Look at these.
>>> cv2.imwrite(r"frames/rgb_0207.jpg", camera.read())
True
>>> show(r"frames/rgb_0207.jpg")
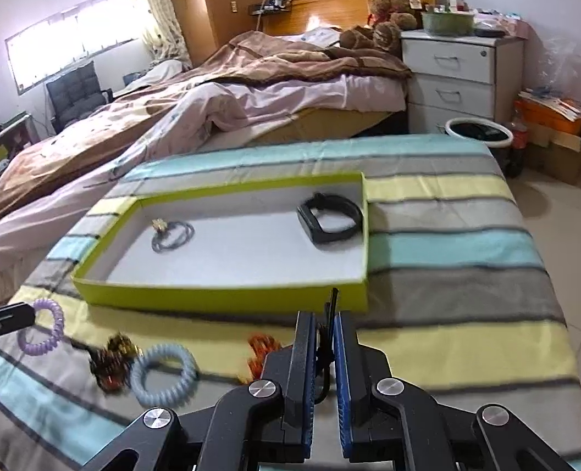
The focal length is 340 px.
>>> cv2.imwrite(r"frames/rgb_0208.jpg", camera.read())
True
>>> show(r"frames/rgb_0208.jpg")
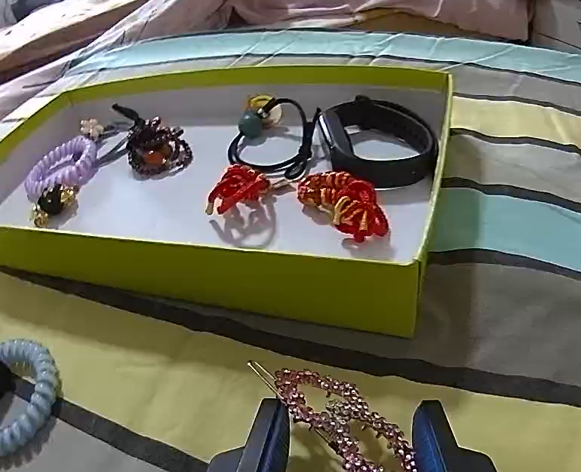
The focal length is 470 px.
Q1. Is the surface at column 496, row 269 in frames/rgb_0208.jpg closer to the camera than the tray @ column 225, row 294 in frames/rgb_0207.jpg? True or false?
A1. True

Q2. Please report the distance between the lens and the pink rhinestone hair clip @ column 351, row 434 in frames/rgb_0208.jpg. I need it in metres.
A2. 0.12 m

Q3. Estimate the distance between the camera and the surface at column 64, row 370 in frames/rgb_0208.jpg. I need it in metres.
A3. 0.16 m

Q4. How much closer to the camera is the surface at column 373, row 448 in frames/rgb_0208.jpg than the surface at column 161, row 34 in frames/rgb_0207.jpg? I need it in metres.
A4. 2.31 m

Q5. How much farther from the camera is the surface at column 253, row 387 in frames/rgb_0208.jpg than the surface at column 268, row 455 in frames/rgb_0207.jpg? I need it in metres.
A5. 0.08 m

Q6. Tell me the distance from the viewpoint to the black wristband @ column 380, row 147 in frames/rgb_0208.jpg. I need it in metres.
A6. 0.23 m

